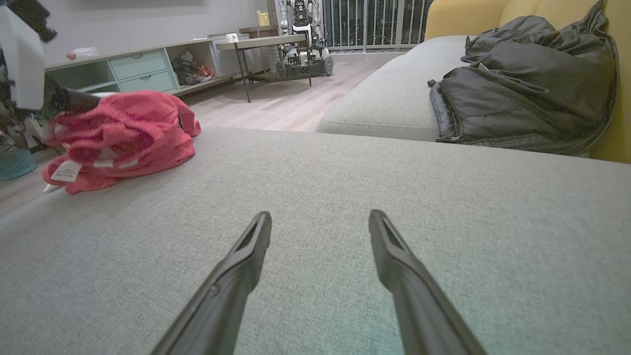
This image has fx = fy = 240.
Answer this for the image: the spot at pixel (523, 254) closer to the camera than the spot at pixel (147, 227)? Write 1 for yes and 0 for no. 1
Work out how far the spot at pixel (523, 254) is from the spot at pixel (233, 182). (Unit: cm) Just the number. 26.4
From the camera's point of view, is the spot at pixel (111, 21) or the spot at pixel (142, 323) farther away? spot at pixel (111, 21)
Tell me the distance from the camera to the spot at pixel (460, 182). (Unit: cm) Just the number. 23.8
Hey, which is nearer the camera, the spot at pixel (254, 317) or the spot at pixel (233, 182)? spot at pixel (254, 317)
